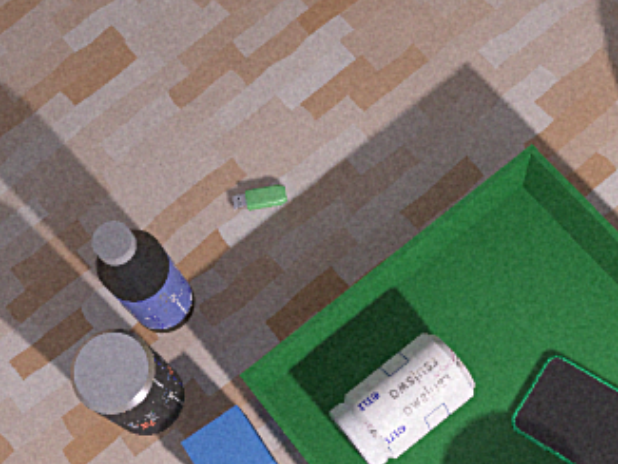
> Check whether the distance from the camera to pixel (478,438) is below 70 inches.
yes
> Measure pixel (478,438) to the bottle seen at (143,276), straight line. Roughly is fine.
12 inches
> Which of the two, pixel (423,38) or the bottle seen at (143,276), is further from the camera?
pixel (423,38)
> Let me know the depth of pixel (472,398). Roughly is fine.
35 inches
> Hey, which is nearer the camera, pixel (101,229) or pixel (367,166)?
pixel (101,229)
